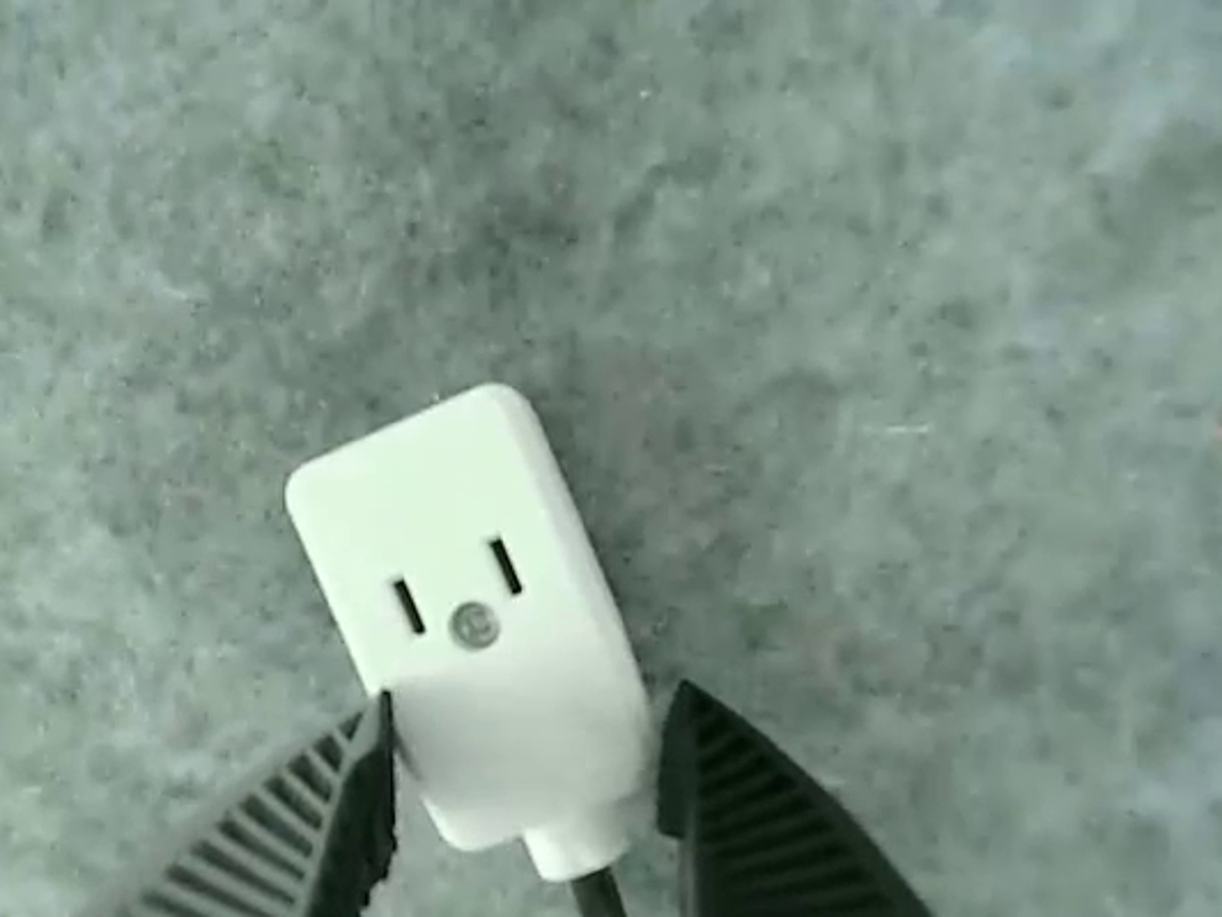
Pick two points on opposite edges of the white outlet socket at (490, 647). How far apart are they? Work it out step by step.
Actual size: about 2.8 cm
Opposite edges: (390, 691), (611, 596)
Size in pixels = sqrt((611 - 390)^2 + (691 - 596)^2) = 241 px
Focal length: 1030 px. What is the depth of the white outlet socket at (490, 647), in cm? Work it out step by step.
Distance from the camera = focal length * actual size / size in pixels = 1030 * 2.8 / 241 = 12.0 cm
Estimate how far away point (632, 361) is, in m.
0.133
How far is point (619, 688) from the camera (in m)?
0.117
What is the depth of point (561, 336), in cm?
13.3
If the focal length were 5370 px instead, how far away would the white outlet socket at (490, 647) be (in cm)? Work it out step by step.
Distance from the camera = focal length * actual size / size in pixels = 5370 * 2.8 / 241 = 62.4 cm
